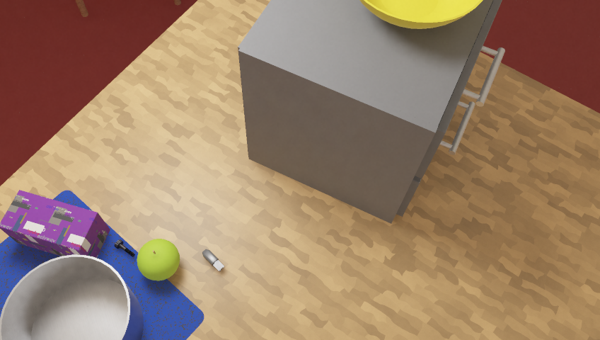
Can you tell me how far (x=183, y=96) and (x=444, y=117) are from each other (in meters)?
0.52

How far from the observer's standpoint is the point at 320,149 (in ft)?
2.70

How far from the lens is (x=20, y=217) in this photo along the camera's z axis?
0.82m

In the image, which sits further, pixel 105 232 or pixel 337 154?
pixel 105 232

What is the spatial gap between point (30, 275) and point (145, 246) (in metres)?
0.16

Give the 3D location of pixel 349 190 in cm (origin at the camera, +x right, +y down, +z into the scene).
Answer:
(8.0, 3.4, 88.8)

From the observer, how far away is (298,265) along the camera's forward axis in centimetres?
87.8

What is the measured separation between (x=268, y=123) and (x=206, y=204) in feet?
0.63

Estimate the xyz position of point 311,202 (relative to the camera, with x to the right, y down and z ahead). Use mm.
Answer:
(20, 55, 930)

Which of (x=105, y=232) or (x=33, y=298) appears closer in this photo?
(x=33, y=298)

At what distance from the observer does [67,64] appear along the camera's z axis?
7.077 ft

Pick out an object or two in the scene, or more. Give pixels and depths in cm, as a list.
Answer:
- plug (213, 260): 86.3 cm

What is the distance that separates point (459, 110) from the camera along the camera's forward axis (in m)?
1.03

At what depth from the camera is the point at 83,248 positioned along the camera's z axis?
81.5 cm

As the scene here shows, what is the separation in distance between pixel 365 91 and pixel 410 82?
60 millimetres

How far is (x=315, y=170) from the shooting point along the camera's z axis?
885 millimetres

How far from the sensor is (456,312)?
0.85 m

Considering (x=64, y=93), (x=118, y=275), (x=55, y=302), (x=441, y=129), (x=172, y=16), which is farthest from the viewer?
(x=172, y=16)
